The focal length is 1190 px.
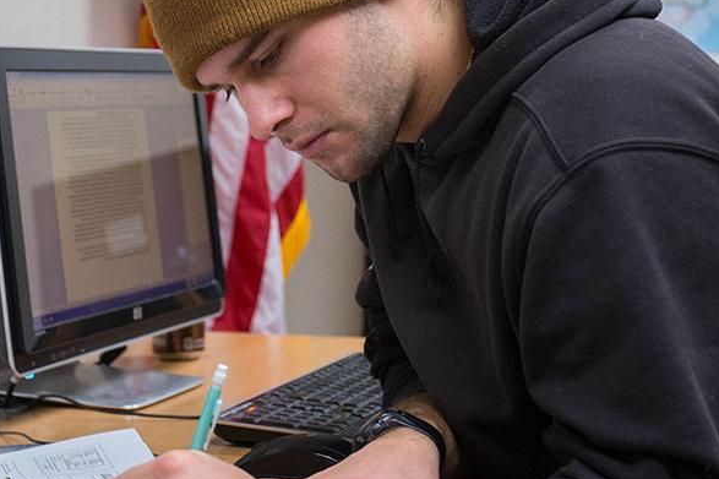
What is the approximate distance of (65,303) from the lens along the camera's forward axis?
144 centimetres

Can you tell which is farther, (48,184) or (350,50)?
(48,184)

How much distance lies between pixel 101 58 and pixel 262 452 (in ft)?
2.09

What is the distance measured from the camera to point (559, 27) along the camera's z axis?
1015mm

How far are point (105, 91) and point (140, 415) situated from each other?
42 centimetres

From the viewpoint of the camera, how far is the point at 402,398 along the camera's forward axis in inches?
50.0

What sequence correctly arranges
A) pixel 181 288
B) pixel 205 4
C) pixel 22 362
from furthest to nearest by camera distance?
1. pixel 181 288
2. pixel 22 362
3. pixel 205 4

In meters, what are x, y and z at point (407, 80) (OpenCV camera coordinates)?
(0.05, -0.15, 1.15)

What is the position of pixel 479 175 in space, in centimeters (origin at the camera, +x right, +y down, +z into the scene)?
(10, -6, 104)

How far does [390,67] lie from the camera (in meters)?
1.13

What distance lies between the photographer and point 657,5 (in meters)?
1.08

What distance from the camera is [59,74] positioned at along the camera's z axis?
1458 mm

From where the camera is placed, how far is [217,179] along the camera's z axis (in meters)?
2.33

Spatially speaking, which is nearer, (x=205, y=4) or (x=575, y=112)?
(x=575, y=112)

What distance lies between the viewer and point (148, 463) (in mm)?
846

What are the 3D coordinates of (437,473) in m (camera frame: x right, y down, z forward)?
(0.07, 0.22, 1.10)

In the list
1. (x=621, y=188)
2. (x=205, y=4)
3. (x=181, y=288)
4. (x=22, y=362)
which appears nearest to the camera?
(x=621, y=188)

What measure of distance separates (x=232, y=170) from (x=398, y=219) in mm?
1114

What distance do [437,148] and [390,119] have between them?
0.29ft

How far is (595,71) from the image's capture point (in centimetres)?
94

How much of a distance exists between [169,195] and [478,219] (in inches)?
29.5

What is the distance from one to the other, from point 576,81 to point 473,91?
11 centimetres

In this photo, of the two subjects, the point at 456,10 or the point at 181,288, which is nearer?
the point at 456,10
